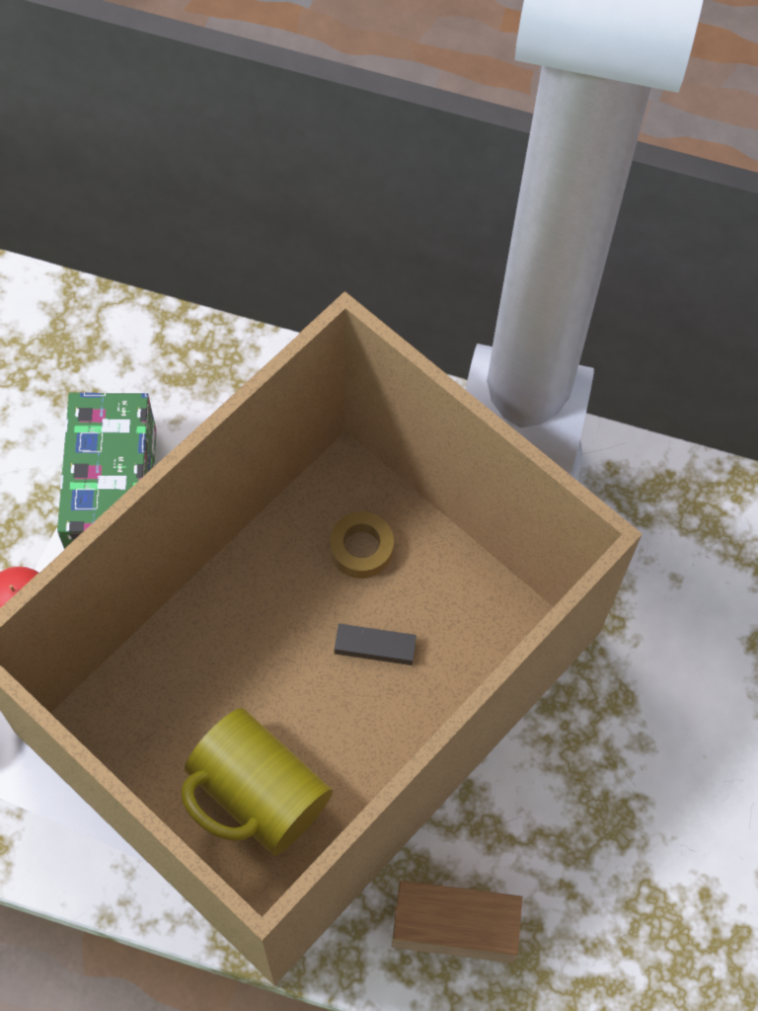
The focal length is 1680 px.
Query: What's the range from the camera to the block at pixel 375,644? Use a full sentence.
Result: In this image, the depth of the block at pixel 375,644 is roughly 1.41 meters.
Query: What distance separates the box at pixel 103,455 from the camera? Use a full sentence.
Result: The box at pixel 103,455 is at a depth of 1.41 meters.
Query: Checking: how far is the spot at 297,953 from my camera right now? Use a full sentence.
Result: The scene depth at the spot at 297,953 is 1.29 meters.
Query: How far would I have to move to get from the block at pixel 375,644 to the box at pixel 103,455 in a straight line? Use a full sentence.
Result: The block at pixel 375,644 and the box at pixel 103,455 are 0.28 meters apart.
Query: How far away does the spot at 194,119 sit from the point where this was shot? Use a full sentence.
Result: From the viewpoint of this photo, the spot at 194,119 is 1.49 meters away.
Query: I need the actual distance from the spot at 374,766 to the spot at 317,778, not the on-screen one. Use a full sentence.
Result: Going straight from the spot at 374,766 to the spot at 317,778 covers 0.07 meters.
